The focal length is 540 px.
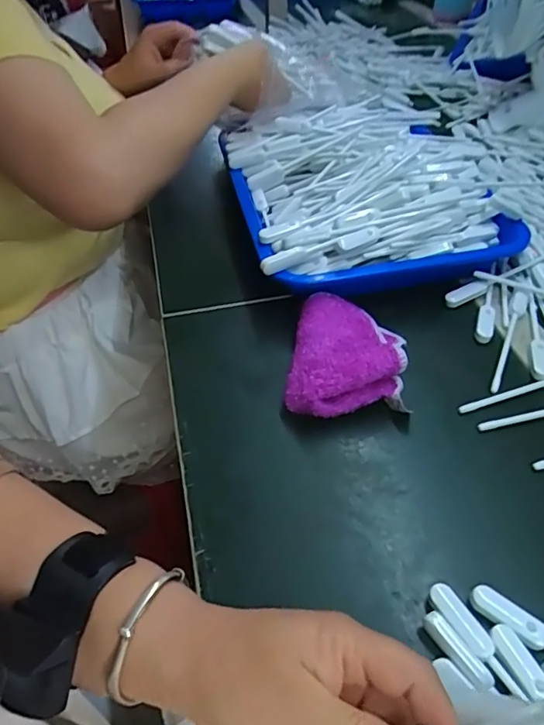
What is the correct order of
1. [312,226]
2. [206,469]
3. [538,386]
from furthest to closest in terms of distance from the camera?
1. [312,226]
2. [538,386]
3. [206,469]

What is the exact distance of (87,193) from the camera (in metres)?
0.459

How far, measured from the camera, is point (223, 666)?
23.0 centimetres

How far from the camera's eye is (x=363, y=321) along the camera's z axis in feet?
1.518

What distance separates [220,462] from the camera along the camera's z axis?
15.52 inches

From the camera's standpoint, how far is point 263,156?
626 millimetres

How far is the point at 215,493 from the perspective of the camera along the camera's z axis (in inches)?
14.76

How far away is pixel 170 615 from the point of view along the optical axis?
0.251 meters

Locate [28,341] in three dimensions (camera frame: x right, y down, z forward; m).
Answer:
(-0.308, -0.027, 0.680)

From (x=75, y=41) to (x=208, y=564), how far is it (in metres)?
1.098

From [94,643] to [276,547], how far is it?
129 mm

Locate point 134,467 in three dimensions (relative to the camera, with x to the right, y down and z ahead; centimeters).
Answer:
(-18.3, 14.0, 71.8)

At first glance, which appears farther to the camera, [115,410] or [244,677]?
[115,410]

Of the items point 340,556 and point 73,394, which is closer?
point 340,556

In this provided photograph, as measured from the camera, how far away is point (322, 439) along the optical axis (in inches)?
16.21

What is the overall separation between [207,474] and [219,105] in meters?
0.386

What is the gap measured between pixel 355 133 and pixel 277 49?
0.411 ft

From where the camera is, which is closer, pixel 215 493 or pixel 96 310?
pixel 215 493

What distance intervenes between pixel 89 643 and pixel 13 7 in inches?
23.63

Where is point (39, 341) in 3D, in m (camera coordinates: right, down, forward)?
(-0.294, -0.026, 0.680)

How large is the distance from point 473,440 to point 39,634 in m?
0.311

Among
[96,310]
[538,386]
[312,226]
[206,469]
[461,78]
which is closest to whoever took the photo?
[206,469]

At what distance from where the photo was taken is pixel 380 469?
388 mm
